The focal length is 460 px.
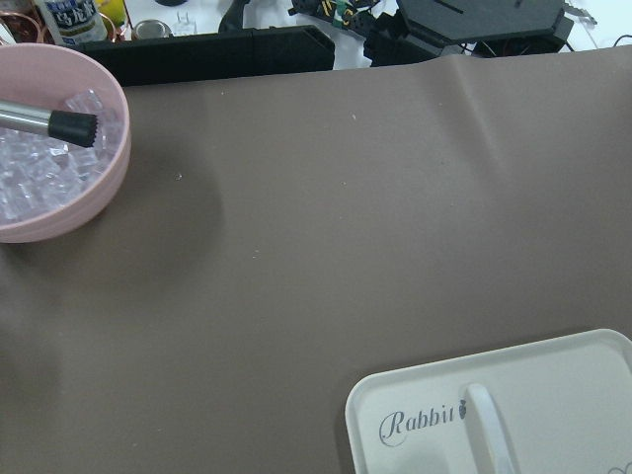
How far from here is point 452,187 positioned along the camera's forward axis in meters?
0.532

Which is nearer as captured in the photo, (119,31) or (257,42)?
(257,42)

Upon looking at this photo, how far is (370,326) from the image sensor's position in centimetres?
45.4

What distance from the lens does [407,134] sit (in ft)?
1.826

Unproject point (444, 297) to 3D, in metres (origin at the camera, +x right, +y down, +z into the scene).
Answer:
(0.132, 0.060, 0.474)

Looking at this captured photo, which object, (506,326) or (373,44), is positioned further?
(373,44)

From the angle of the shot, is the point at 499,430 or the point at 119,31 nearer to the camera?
the point at 499,430

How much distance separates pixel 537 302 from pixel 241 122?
0.384 m

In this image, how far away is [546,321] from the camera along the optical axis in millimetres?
475

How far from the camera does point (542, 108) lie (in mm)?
597

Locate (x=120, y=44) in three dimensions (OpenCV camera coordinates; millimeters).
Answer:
(-223, -222, 523)

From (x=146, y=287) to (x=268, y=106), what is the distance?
0.843ft

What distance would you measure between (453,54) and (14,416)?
0.641 m

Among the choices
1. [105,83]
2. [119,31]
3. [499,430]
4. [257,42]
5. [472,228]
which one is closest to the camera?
[499,430]

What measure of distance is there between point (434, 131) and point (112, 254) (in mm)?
393

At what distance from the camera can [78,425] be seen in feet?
1.283

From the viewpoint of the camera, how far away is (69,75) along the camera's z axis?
454 millimetres

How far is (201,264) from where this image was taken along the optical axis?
0.462 metres

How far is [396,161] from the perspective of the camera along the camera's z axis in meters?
0.539

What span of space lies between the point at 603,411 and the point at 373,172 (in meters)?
0.334

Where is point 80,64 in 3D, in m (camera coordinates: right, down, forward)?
(-0.228, -0.169, 0.442)

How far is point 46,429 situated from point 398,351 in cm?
31.8

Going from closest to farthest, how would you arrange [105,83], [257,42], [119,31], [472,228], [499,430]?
[499,430] → [105,83] → [472,228] → [257,42] → [119,31]
